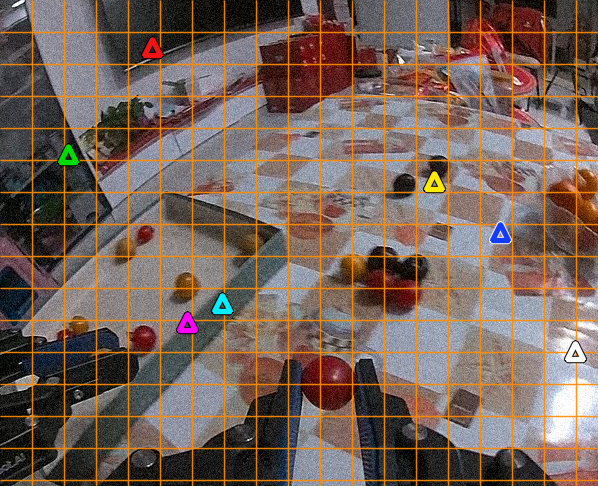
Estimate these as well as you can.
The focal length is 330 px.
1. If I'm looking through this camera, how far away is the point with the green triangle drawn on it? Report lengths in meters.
1.383 meters
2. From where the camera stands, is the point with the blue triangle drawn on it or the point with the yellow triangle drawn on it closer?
the point with the blue triangle drawn on it
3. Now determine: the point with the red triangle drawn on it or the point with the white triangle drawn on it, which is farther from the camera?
the point with the red triangle drawn on it
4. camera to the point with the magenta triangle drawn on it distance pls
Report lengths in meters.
0.228 meters
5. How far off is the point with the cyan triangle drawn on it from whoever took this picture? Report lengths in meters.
0.254 meters
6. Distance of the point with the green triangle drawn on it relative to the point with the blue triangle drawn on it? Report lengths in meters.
1.864 meters
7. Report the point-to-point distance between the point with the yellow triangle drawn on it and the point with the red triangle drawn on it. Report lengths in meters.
2.093 meters
